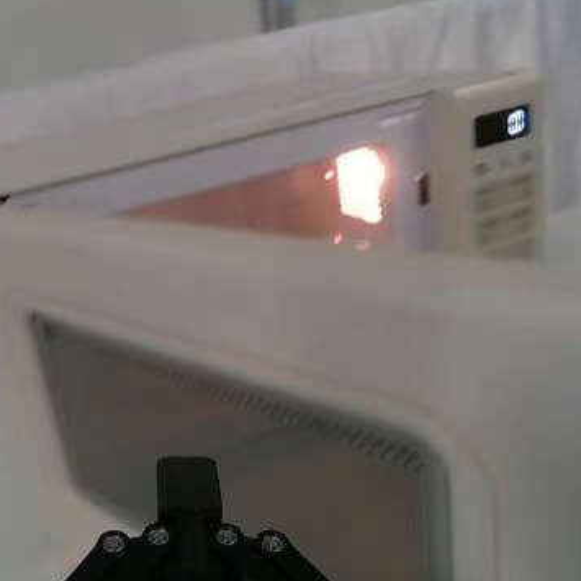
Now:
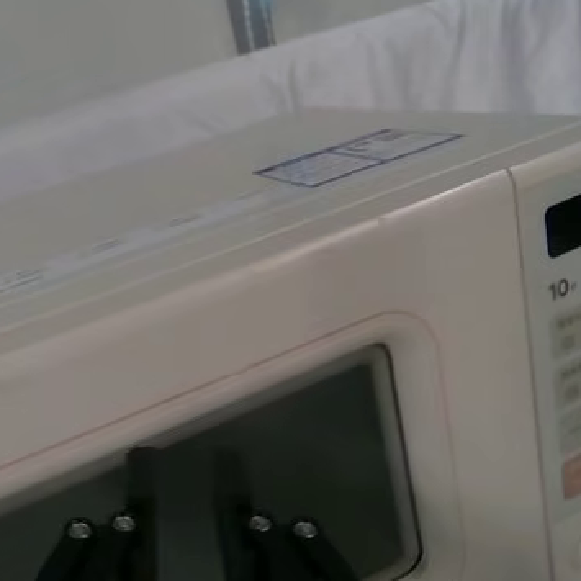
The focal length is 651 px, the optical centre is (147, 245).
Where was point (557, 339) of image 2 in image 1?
[477, 202]
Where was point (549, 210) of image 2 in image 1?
[476, 118]
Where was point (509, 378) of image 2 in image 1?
[446, 222]
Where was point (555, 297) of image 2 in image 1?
[477, 174]
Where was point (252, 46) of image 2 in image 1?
[276, 30]
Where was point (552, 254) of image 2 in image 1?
[476, 146]
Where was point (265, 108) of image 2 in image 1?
[290, 73]
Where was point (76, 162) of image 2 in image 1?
[147, 101]
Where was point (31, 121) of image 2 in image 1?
[115, 67]
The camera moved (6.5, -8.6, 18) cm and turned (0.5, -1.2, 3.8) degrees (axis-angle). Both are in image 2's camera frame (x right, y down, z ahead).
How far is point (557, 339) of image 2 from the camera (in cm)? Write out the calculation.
In image 1: (477, 202)
Lens distortion: small
Corrected for the turn = (477, 202) rotated by (-0.5, 1.2, -3.8) degrees = (491, 185)
Disparity in y = 185 − 339 = -154 px
Pixels from centre = 185 − 245 = -60 px
Depth = (focal length × move down − pixels from centre × move ahead) ÷ disparity = (651 × (-8.6) − (-60) × 18) ÷ (-154) = (-5598.6 − (-1080)) ÷ (-154) = -4518.6 ÷ (-154) = 29.3 cm
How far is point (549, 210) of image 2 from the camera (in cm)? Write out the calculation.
In image 1: (476, 118)
Lens distortion: small
Corrected for the turn = (476, 118) rotated by (-0.5, 1.2, -3.8) degrees = (484, 100)
Disparity in y = 100 − 210 = -110 px
Pixels from centre = 100 − 245 = -145 px
Depth = (focal length × move down − pixels from centre × move ahead) ÷ disparity = (651 × (-8.6) − (-145) × 18) ÷ (-110) = (-5598.6 − (-2610)) ÷ (-110) = -2988.6 ÷ (-110) = 27.2 cm
